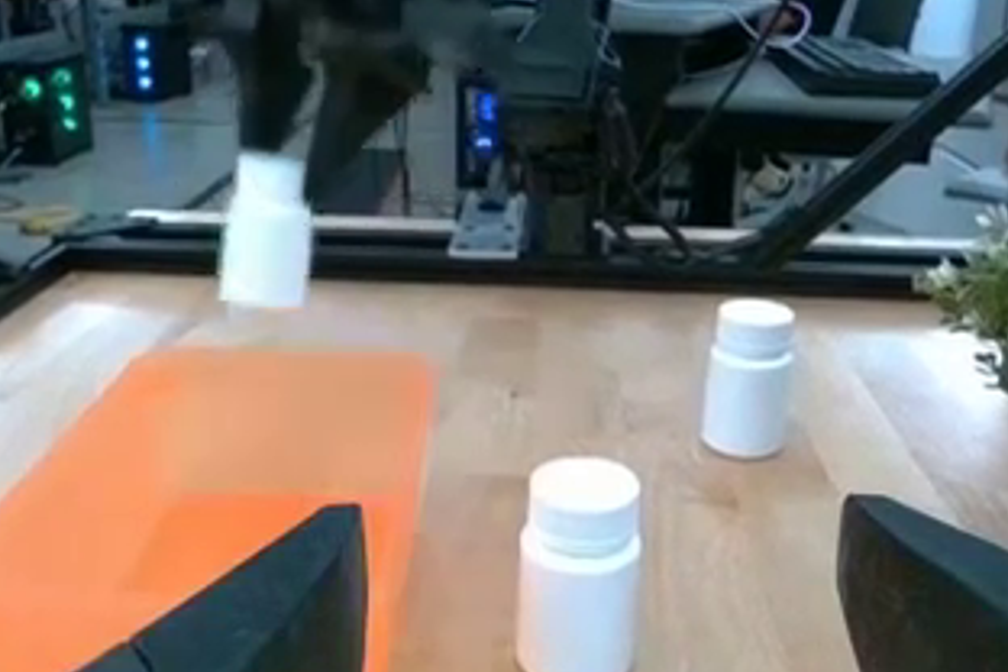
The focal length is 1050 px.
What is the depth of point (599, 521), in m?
0.328
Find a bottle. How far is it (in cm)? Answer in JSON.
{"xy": [579, 537], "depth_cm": 32.8}
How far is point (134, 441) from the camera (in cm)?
42.4
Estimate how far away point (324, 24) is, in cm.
44.9
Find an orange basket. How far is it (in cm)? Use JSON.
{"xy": [237, 437], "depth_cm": 45.9}
